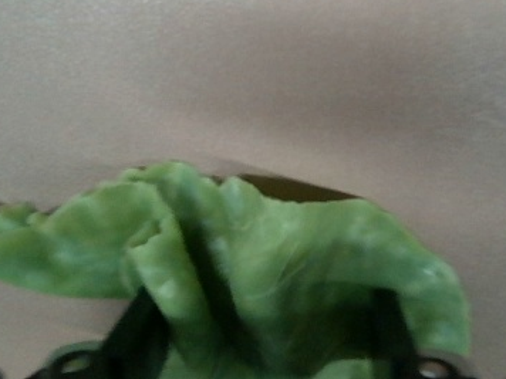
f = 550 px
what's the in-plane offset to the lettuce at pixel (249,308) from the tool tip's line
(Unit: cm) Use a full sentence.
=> To center the lettuce at pixel (249,308) on the tool axis, the gripper moves 0.2 cm left and 2.1 cm up.
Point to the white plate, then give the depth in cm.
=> No white plate in view, so I can't say.
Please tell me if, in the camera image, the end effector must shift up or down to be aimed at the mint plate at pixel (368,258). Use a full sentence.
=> I don't see the mint plate anywhere in the frame.
